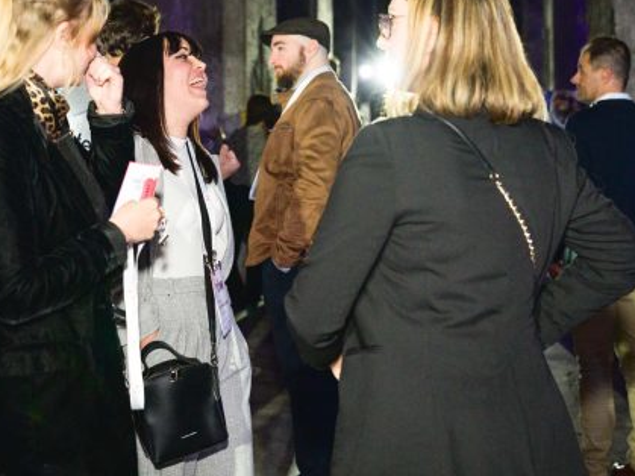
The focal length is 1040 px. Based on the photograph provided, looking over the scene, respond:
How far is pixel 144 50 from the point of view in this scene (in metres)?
2.59

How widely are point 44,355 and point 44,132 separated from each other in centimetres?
38

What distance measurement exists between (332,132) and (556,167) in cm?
217

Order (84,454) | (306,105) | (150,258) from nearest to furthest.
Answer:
(84,454) → (150,258) → (306,105)

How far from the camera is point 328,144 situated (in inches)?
149

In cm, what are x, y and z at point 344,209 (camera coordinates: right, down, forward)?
(4, -4, 150)

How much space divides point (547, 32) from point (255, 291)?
7.85 metres

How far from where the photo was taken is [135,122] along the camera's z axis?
2499 mm

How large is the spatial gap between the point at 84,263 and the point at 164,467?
638mm

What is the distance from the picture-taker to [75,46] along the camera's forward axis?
6.14 ft

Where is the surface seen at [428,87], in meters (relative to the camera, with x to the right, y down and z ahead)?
(0.17, -0.23, 1.59)

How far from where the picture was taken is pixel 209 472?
8.05ft

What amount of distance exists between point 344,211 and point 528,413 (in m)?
0.39

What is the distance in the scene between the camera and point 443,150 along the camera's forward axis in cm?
153

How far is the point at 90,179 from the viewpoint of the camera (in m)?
1.89

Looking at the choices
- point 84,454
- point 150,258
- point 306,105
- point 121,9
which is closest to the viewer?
point 84,454

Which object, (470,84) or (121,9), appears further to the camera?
(121,9)

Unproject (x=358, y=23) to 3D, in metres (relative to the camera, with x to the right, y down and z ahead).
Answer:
(0.99, -5.22, 25.31)

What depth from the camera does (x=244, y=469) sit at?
249cm

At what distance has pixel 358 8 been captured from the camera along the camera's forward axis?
25.3 m

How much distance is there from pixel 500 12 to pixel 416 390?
0.60 metres

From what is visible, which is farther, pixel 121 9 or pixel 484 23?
pixel 121 9
